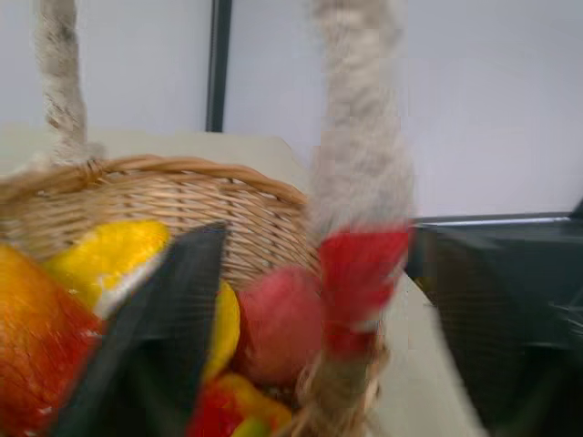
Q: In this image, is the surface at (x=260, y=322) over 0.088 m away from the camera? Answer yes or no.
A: Yes.
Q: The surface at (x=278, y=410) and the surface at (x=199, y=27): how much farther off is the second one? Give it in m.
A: About 0.591 m further away.
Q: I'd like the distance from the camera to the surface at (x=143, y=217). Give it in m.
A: I'd say 0.232 m.
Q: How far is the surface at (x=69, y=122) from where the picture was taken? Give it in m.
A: It's about 0.196 m away.
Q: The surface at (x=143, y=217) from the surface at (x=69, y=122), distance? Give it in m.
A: I'd say 0.069 m.
